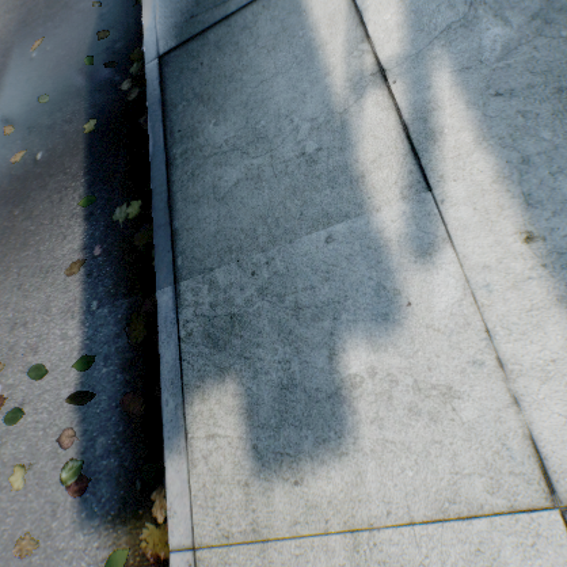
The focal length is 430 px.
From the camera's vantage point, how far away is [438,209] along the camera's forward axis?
1821 mm

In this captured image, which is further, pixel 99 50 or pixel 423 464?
pixel 99 50

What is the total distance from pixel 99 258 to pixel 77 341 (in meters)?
0.56

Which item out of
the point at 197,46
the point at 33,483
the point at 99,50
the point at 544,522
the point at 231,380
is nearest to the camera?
the point at 544,522

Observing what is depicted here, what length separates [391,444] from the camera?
167 cm

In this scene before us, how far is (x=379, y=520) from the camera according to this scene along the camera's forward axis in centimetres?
162

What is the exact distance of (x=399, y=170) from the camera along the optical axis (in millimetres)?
1940

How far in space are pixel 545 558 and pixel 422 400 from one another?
0.53 m

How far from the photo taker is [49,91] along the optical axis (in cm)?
380

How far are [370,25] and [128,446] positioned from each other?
260 centimetres

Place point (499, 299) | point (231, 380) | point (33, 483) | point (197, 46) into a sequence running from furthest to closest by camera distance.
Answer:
point (197, 46) → point (33, 483) → point (231, 380) → point (499, 299)

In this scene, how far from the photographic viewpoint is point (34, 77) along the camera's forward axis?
4.00 metres

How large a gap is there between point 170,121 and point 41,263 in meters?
1.46

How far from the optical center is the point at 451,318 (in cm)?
170

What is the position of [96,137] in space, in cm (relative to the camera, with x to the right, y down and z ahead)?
(-149, -117, 329)

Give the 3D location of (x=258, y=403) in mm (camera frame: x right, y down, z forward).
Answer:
(-115, 507, 1921)

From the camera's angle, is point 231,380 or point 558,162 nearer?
point 558,162

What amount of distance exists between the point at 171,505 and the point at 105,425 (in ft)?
2.46

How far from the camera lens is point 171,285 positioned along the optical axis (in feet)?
7.53

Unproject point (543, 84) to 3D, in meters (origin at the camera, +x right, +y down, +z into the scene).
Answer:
(1.07, -0.83, 1.78)

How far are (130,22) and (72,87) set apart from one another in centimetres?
78

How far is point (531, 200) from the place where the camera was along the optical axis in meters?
1.69

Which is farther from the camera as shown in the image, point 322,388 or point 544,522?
point 322,388
